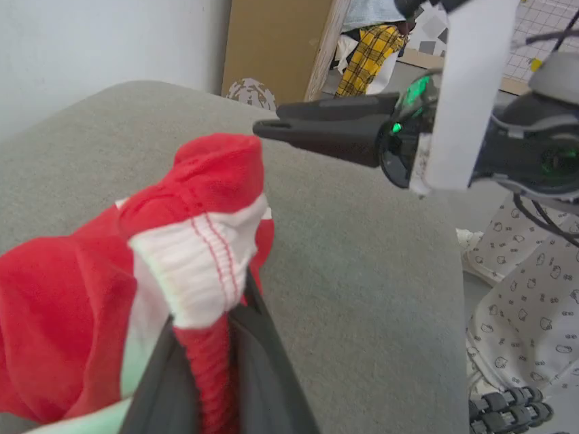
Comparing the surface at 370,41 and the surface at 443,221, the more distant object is the surface at 370,41.
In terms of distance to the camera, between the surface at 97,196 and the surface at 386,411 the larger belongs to the surface at 97,196.
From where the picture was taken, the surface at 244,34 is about 80.6 cm away.
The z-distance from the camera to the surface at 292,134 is 22.6 cm.
